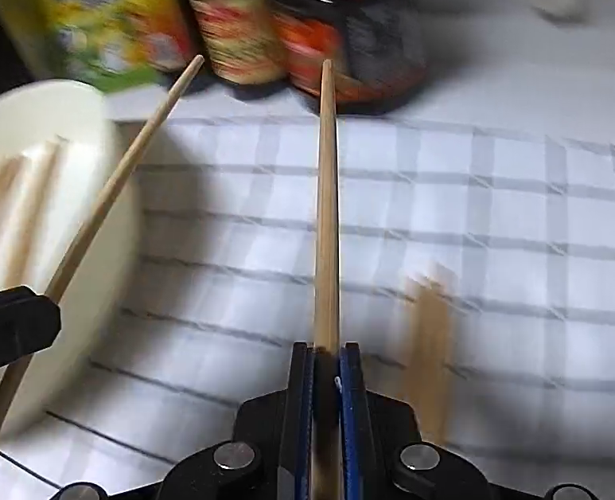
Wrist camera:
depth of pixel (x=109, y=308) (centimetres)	26.7
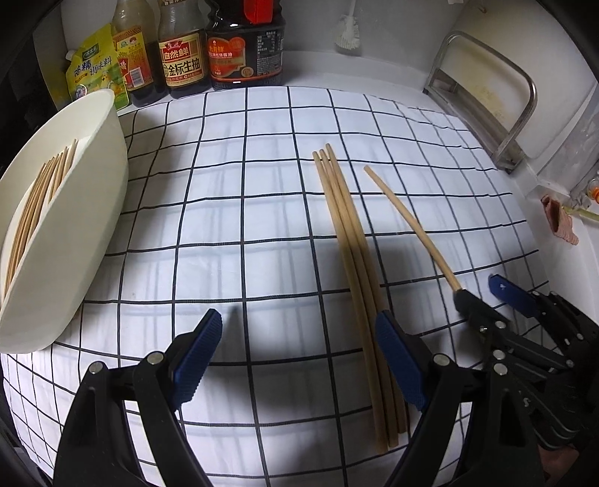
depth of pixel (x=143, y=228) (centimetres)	14.8
